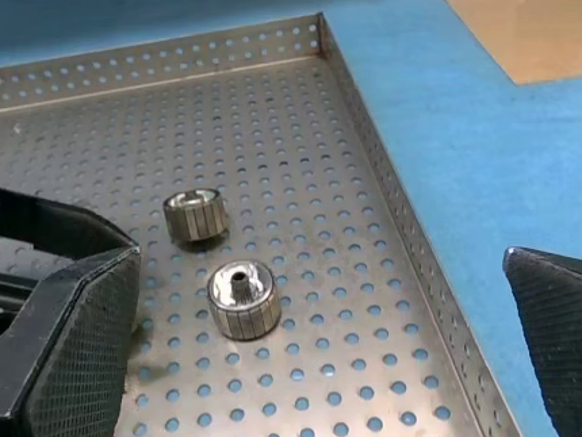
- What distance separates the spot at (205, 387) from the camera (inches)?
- 9.8 inches
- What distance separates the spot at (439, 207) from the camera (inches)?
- 12.8 inches
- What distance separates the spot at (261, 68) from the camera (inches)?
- 18.9 inches
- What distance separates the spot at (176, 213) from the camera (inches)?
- 12.0 inches
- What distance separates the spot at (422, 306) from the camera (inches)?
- 10.8 inches
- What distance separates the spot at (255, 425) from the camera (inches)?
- 9.2 inches
